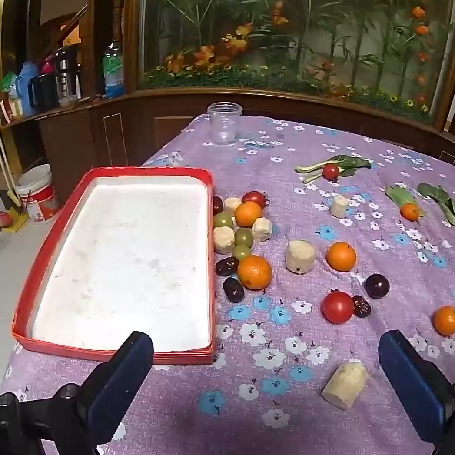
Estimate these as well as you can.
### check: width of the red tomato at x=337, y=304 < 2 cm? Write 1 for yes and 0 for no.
0

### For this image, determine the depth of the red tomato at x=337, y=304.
25.2 cm

